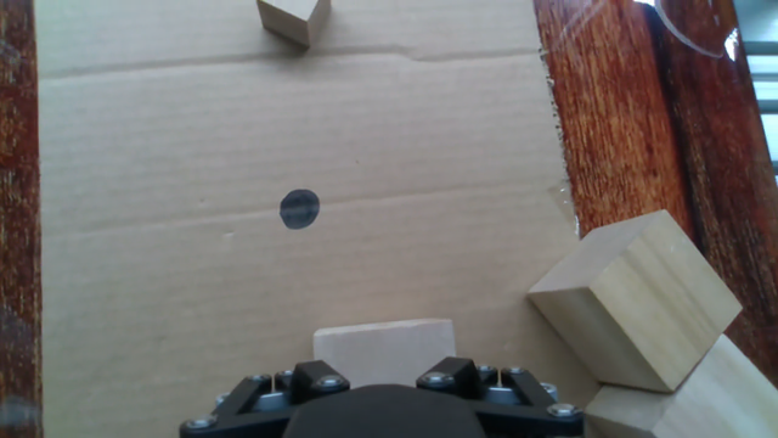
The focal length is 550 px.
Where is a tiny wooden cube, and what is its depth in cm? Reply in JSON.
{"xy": [722, 406], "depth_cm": 24.7}
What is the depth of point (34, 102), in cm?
30.0
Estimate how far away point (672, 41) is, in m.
0.348
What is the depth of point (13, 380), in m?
0.274
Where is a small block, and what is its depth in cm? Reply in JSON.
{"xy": [636, 299], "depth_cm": 24.8}
